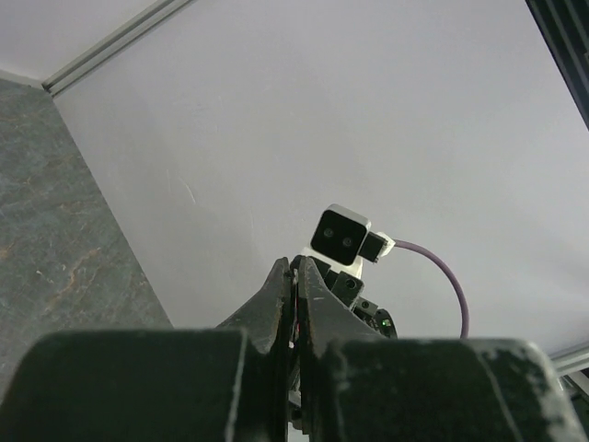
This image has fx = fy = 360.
Between the point at x=399, y=394 and the point at x=424, y=53, the greater distance from the camera belongs to the point at x=424, y=53.
Along the camera's viewing axis, the point at x=83, y=289 is 632 mm out.
The actual distance between the point at x=79, y=70 and the point at x=424, y=53 is close to 741 mm.
Going straight from the point at x=83, y=289 to the point at x=239, y=61 covers 539 mm.
In the real scene, the point at x=399, y=394 and the point at x=299, y=75 are separated by 777 mm, point to point.
